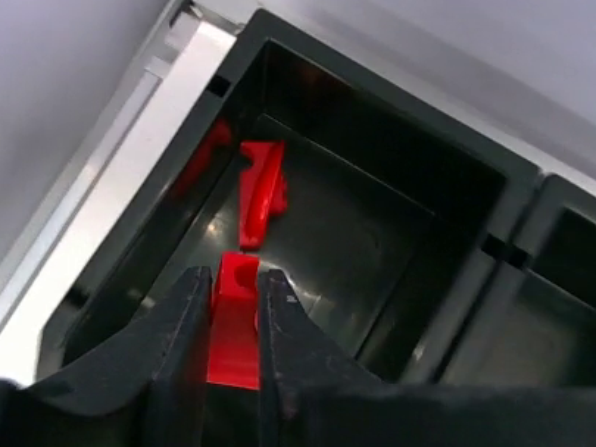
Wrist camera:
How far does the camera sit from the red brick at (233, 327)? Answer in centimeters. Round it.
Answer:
I'd say 14 cm.
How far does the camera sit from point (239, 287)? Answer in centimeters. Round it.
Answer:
I'd say 14 cm.
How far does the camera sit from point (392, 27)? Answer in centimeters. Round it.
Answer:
I'd say 27 cm.
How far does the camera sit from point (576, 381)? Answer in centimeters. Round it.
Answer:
I'd say 28 cm.
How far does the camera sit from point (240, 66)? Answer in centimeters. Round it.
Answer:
I'd say 21 cm.
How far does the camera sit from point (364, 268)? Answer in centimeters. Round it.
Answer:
I'd say 28 cm.
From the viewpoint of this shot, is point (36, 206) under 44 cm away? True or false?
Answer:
True.
